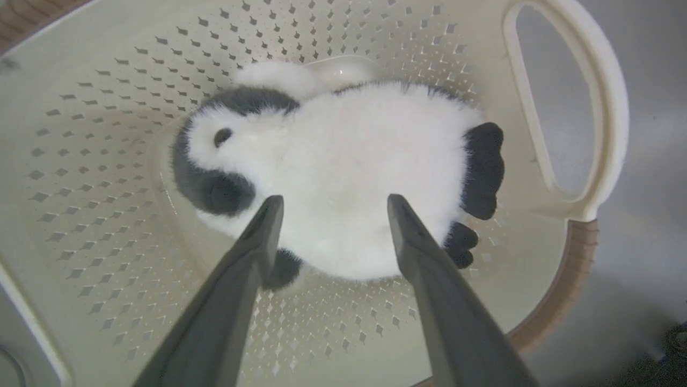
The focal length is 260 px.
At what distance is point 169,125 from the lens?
0.776 feet

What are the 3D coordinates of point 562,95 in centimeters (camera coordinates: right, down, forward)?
(23.7, -9.7, 27.0)

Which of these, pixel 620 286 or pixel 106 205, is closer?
pixel 106 205

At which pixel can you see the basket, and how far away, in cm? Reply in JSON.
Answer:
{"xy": [97, 162], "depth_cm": 18.7}

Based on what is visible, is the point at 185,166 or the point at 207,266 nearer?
the point at 185,166

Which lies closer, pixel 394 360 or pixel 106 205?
pixel 394 360

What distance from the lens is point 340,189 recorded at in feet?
0.48

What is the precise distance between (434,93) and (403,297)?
14.2 cm

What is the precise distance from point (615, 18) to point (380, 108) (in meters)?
0.33

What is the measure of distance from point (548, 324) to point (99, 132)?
0.30m

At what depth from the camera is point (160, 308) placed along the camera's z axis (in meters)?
0.20

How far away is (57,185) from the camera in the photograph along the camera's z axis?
0.16 m

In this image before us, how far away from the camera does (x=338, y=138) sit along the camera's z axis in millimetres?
145

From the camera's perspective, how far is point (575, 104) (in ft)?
0.89

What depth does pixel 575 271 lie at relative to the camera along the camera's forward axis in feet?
0.41

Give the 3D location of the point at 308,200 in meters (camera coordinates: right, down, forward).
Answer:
(-0.018, 0.008, 0.152)

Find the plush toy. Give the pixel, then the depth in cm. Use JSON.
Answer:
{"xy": [343, 166], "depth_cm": 14.4}

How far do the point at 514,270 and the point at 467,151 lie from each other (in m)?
0.07

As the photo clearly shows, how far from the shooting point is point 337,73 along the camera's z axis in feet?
0.80
